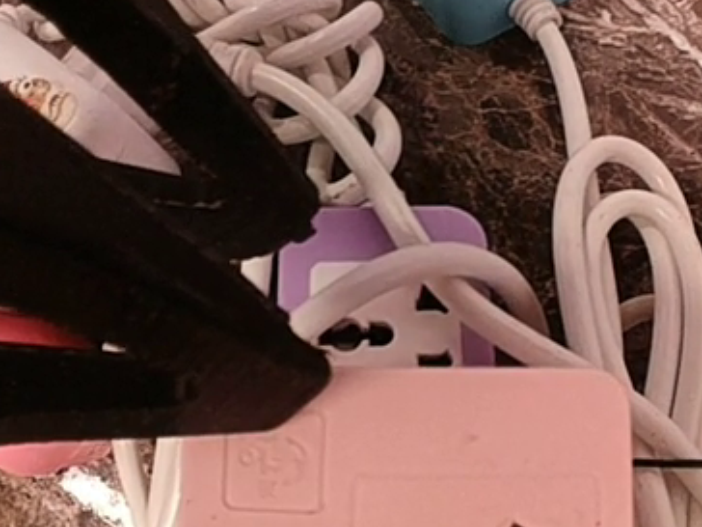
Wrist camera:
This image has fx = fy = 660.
depth reading for the point at (529,230) - 18.1 centimetres
sensor-to-point at (417,404) distance - 7.9 centimetres
depth of the point at (633,80) - 18.5 centimetres
distance camera to the point at (677,277) - 14.0 centimetres
the point at (199,381) distance from lens - 6.8 centimetres
depth at the point at (685,410) - 12.8 centimetres
estimated depth of the point at (404,8) - 20.7 centimetres
